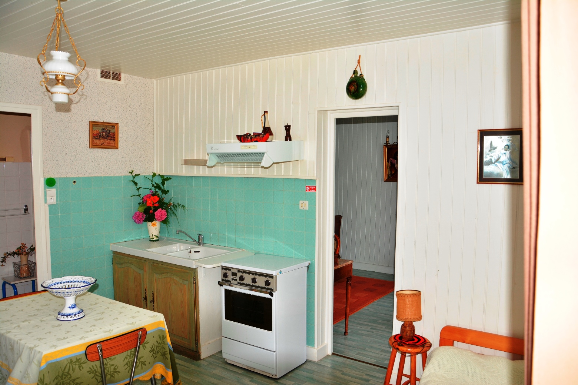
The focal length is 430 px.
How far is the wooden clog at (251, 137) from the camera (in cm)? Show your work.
Opposite edges: (236, 137), (269, 136)
Physical size ≈ 25.7 cm
Size in pixels = √((269 − 236)² + (137 − 136)²) = 33 px
Distance = focal length × physical size ÷ size in pixels = 430 × 25.7 ÷ 33 = 334.9 cm
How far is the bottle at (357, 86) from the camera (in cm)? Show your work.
Opposite edges: (355, 69), (355, 99)
Physical size ≈ 22.4 cm
Size in pixels = 99 − 69 = 30 px
Distance = focal length × physical size ÷ size in pixels = 430 × 22.4 ÷ 30 = 321.1 cm
